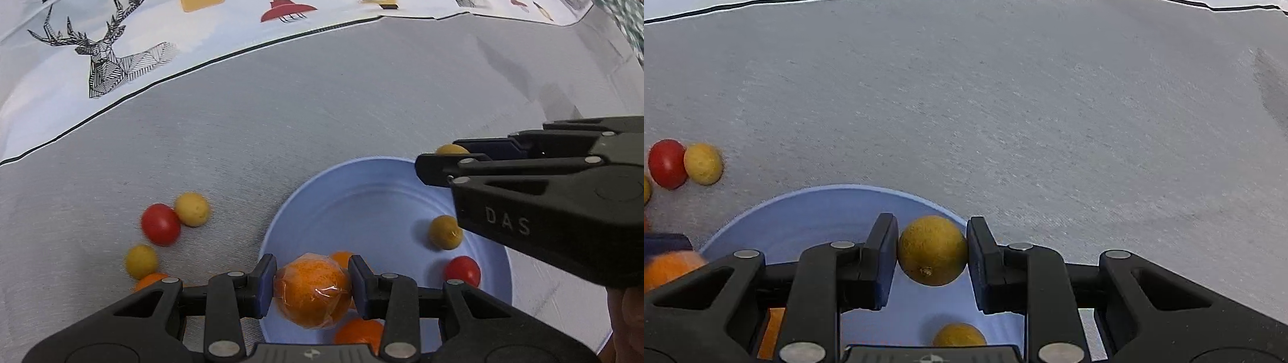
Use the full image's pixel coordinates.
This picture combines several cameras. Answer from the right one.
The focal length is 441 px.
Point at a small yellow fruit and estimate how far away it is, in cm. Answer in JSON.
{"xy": [932, 250], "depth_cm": 12.9}
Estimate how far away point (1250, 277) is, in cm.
21.0
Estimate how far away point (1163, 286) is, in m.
0.08
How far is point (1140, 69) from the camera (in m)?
0.30
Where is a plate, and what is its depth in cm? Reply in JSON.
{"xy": [773, 220], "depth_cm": 22.6}
